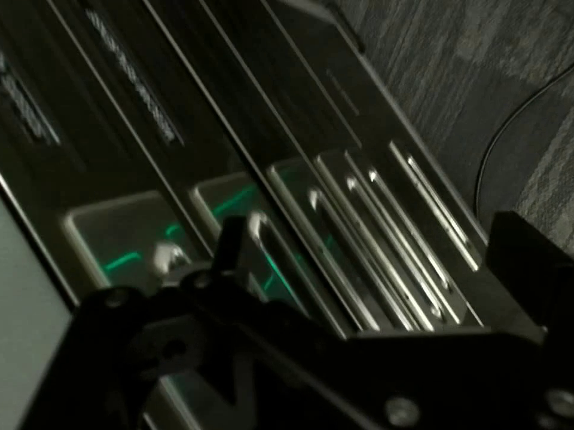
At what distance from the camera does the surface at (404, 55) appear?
84.3 cm.
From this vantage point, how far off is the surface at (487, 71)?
75.3 cm.
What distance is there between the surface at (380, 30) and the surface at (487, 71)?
22.6 cm.
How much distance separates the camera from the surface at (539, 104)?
71.7 cm.
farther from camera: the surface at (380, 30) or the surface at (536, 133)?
The surface at (380, 30).
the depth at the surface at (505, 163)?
77.4 cm.
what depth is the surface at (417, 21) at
80.9 cm.
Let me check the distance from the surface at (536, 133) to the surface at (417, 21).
29.9 cm.
